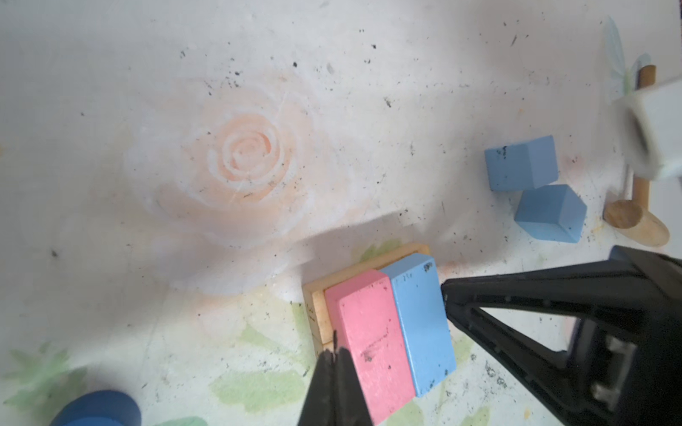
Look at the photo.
When the small wooden mallet located at (635,220) and the blue slab located at (421,326) are compared by camera distance, the farther is the small wooden mallet.
Looking through the camera, the pink slab located at (372,339) is about 13 centimetres away.
The segment joining the pink slab located at (372,339) and the small wooden mallet located at (635,220) has a length of 29 centimetres.
For the spot at pixel (266,397) versus the spot at pixel (17,245), closer to the camera is the spot at pixel (17,245).
Comparing the spot at pixel (478,266) and the spot at pixel (105,242), the more distant object is the spot at pixel (478,266).
Of the spot at pixel (574,208) and the spot at pixel (543,350), the one nearer the lens is the spot at pixel (543,350).
